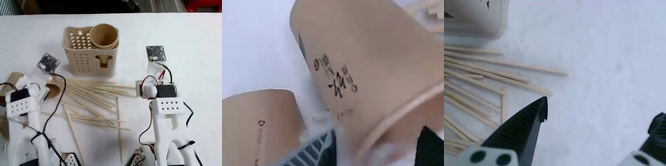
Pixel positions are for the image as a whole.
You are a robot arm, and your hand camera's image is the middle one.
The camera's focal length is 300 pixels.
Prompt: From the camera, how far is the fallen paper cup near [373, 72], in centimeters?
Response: 11.5cm

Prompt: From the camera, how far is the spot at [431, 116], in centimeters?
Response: 15.8cm

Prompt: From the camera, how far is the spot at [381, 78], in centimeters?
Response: 11.2cm

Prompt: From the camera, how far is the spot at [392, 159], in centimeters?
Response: 15.6cm

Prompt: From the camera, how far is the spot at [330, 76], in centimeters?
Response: 13.3cm

